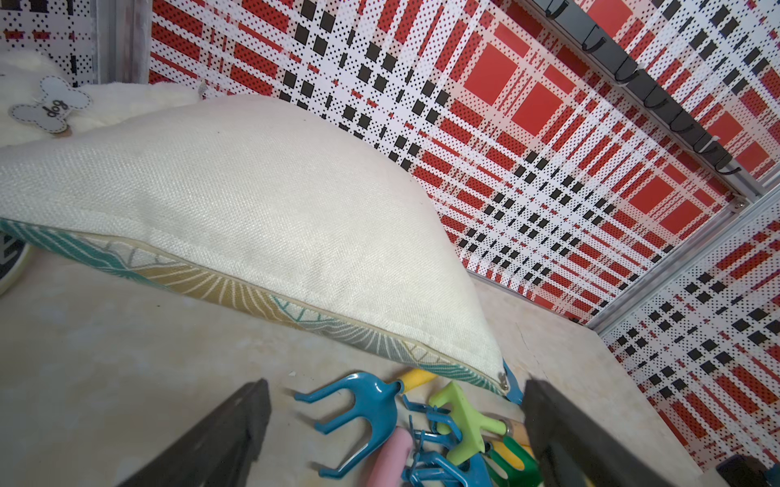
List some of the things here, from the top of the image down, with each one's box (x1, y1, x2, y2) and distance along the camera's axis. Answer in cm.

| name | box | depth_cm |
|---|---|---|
| black hook rack | [526, 0, 765, 198] | 42.8 |
| white cushion | [0, 95, 503, 386] | 21.5 |
| blue plastic toy | [503, 360, 523, 405] | 40.6 |
| blue plastic toy | [295, 372, 403, 478] | 28.8 |
| green plastic toy | [429, 381, 507, 466] | 29.3 |
| blue plastic toy | [402, 394, 462, 442] | 29.6 |
| pink cylindrical object | [366, 427, 413, 487] | 24.1 |

